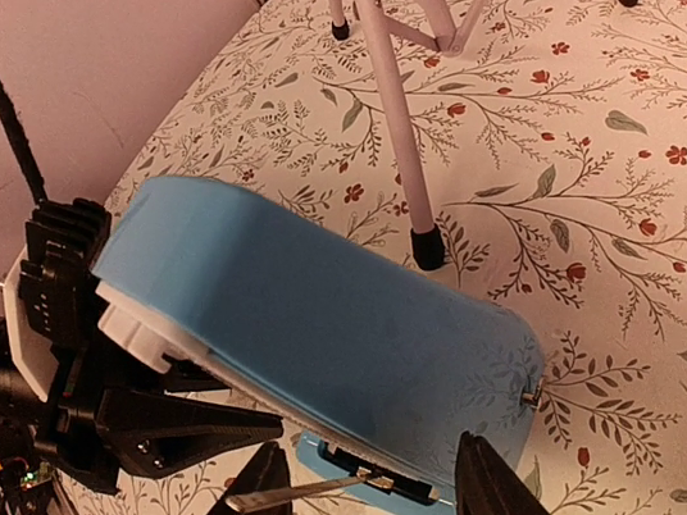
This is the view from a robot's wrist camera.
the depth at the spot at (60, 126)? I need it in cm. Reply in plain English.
Its depth is about 52.2 cm.
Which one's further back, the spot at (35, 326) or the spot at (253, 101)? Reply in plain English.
The spot at (253, 101), it's more distant.
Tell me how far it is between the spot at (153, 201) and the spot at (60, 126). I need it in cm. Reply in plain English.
60.7 cm or so.
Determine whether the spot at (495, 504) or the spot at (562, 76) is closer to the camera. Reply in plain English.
It looks like the spot at (495, 504) is nearer.
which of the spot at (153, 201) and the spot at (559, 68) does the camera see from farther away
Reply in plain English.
The spot at (559, 68), I'd say.
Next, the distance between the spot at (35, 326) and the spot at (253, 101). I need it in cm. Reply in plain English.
It's about 39.9 cm.
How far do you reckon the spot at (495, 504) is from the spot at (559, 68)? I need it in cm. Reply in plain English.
It comes to 33.0 cm.
